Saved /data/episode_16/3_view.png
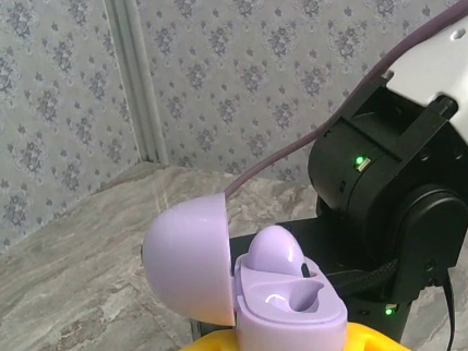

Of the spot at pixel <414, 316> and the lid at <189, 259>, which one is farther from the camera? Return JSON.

{"estimate": "spot at pixel <414, 316>"}

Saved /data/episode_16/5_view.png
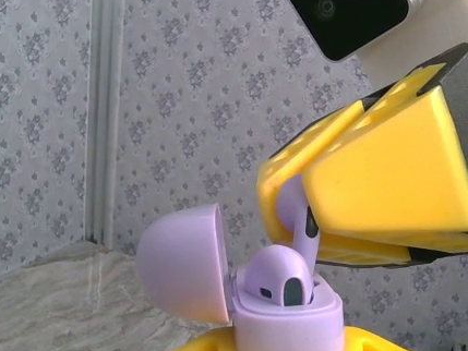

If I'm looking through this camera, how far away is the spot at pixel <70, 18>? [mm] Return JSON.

{"estimate_mm": 775}

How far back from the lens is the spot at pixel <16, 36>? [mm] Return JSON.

{"estimate_mm": 695}

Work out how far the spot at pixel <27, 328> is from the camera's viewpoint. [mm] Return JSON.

{"estimate_mm": 608}

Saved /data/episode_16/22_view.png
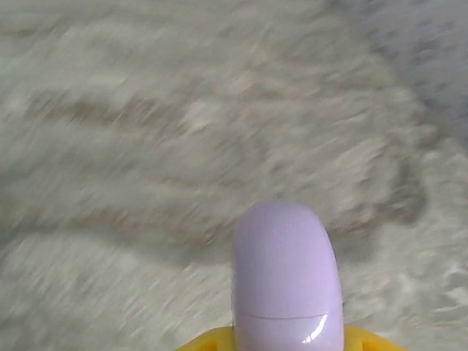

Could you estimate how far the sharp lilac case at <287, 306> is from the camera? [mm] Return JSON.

{"estimate_mm": 71}

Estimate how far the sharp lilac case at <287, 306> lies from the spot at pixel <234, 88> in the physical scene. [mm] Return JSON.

{"estimate_mm": 372}

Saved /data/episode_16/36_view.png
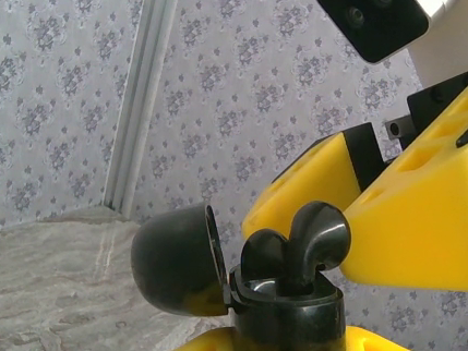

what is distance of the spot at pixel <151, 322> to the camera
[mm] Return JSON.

{"estimate_mm": 559}

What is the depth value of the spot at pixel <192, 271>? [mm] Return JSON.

{"estimate_mm": 85}

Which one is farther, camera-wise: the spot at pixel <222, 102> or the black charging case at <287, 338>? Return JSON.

{"estimate": "spot at pixel <222, 102>"}

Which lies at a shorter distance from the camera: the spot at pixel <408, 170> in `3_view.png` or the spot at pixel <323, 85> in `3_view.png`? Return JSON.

{"estimate": "spot at pixel <408, 170> in `3_view.png`"}

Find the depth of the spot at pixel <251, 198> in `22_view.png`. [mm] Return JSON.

{"estimate_mm": 347}

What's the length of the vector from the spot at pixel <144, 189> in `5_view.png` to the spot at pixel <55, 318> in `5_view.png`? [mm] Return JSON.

{"estimate_mm": 318}

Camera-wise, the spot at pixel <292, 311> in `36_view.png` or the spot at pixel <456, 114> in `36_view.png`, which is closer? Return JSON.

{"estimate": "spot at pixel <292, 311> in `36_view.png`"}

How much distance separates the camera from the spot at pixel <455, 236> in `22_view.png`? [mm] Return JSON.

{"estimate_mm": 433}

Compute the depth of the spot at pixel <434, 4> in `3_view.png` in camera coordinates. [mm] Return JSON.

{"estimate_mm": 594}

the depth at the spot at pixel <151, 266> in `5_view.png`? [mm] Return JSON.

{"estimate_mm": 82}

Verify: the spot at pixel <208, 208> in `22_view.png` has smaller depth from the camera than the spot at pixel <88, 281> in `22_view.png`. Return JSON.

{"estimate": false}

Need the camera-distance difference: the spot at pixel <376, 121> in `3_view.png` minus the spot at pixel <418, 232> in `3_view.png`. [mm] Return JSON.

{"estimate_mm": 35}

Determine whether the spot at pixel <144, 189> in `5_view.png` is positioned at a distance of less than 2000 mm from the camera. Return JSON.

{"estimate": true}

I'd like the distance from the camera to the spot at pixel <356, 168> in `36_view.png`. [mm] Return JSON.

{"estimate_mm": 178}

